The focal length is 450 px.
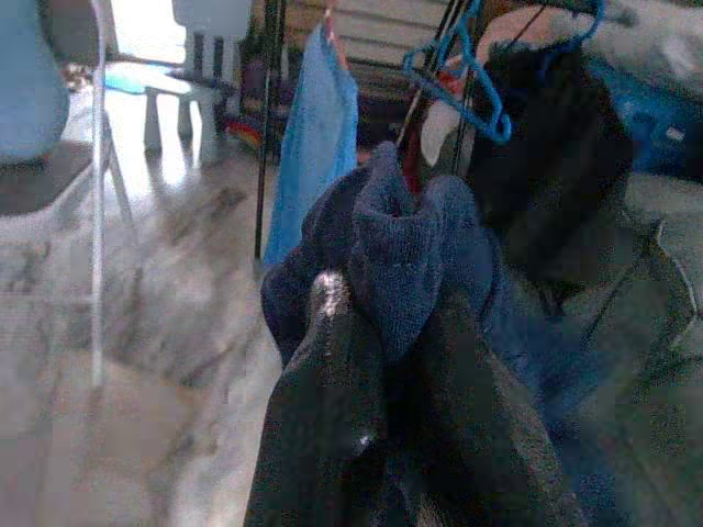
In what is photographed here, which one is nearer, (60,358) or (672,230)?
(672,230)

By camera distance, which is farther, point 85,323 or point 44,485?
point 85,323

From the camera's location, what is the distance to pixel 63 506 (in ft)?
2.347

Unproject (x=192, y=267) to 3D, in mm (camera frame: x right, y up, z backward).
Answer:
(-440, -11, -1207)

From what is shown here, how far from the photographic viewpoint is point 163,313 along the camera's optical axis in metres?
1.056

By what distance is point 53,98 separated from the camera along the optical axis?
0.771 metres

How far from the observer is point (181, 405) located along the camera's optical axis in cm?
87.6

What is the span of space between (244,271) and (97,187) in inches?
18.69

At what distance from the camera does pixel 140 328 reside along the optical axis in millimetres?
1006

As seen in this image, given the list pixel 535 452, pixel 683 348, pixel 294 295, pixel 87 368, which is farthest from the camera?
pixel 87 368

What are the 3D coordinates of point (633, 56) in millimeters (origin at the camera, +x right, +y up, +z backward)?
(615, 457, -971)

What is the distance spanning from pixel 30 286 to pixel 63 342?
217mm

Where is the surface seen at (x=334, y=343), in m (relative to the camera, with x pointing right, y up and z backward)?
(-0.003, -0.012, -0.067)

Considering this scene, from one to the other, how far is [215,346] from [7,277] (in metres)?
0.534

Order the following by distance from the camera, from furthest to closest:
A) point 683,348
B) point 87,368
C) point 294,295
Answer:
point 87,368 > point 683,348 > point 294,295

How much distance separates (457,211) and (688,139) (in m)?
1.065

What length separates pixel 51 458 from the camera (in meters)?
0.765

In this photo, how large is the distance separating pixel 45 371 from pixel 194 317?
0.310 m

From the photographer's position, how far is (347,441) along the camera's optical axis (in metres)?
0.056

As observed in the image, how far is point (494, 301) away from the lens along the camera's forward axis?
10.1 centimetres

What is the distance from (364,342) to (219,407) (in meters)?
0.900

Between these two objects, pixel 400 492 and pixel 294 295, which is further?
pixel 294 295

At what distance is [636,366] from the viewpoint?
754 millimetres
